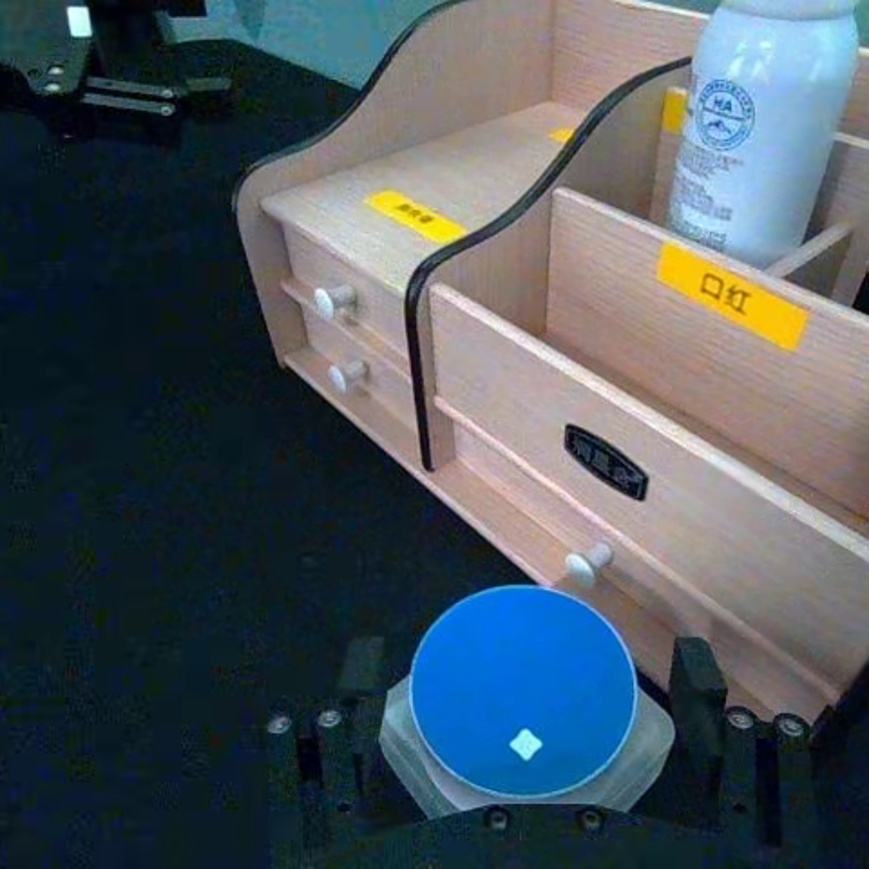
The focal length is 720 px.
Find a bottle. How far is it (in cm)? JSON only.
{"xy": [775, 64], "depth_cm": 18.4}
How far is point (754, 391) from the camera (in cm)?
22.1
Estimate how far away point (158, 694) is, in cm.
22.5
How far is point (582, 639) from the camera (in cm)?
17.5
